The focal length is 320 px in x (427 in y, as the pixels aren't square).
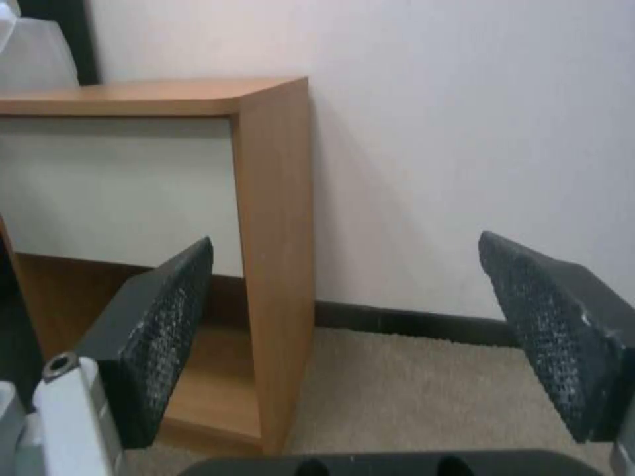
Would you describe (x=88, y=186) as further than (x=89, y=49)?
No

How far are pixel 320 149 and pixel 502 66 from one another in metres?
0.347

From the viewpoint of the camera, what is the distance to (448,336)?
741 millimetres

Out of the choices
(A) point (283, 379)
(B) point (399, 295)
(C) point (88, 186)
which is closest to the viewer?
(C) point (88, 186)

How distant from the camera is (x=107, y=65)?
69.3 centimetres

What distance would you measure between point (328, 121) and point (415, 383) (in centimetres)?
44.6

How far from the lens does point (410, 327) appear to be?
750 mm

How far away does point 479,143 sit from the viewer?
1.980ft

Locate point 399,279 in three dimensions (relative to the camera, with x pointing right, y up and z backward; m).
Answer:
(0.179, -0.069, -0.719)

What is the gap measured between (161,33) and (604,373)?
0.771 m

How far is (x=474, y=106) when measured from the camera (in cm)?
58.6

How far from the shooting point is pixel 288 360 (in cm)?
57.5

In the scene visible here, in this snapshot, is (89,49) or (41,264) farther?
(89,49)

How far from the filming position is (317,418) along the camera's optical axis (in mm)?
615

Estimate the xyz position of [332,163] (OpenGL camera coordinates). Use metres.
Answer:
(0.028, 0.117, -0.669)

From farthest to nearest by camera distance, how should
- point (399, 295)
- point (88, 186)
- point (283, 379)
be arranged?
point (399, 295) → point (283, 379) → point (88, 186)

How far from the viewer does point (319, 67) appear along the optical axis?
24.29 inches

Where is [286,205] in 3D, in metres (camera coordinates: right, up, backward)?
(-0.053, 0.040, -0.519)

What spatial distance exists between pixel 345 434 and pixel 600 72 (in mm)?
638

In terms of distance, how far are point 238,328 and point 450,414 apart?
0.451m

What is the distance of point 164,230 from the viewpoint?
16.07 inches

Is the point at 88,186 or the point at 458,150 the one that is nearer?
the point at 88,186

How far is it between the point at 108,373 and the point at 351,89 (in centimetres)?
60.7
